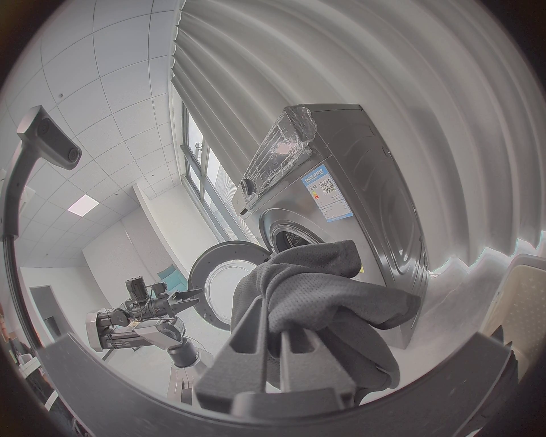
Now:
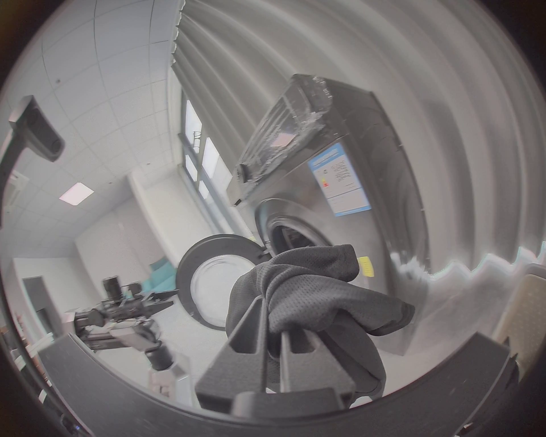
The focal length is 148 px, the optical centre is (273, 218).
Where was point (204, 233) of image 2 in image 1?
[211, 240]
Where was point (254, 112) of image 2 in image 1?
[252, 124]
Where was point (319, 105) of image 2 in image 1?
[306, 134]
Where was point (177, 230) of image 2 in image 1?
[184, 238]
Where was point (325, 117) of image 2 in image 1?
[311, 144]
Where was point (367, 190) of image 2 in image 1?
[349, 200]
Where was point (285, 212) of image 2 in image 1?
[286, 220]
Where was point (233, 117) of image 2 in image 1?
[234, 130]
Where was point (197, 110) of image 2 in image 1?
[198, 123]
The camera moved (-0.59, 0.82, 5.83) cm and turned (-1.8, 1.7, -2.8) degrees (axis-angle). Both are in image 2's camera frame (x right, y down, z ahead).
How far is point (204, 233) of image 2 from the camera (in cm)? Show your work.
Match in image 1: (211, 240)
Lens distortion: small
With the camera's turn undone = (211, 240) rotated by (1.8, -1.7, 2.8) degrees = (205, 232)
Parallax in x = 205 − 204 = 1 px, too small to triangulate
Estimated depth ≈ 388.6 cm
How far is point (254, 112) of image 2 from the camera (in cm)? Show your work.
Match in image 1: (252, 124)
Lens distortion: too large to triangulate
Estimated depth ≈ 79.8 cm
